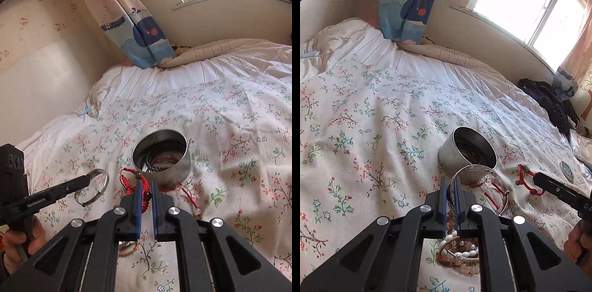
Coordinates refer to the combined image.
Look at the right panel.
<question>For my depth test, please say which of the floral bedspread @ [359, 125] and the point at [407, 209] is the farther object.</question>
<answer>the floral bedspread @ [359, 125]</answer>
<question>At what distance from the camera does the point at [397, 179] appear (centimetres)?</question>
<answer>17.5 cm</answer>
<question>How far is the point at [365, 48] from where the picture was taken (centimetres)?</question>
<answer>39.2 cm</answer>
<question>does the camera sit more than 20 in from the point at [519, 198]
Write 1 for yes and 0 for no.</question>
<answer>0</answer>
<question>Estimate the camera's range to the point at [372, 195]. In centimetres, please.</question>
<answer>15.8 cm</answer>
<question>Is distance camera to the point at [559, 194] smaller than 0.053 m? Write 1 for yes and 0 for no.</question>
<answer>0</answer>
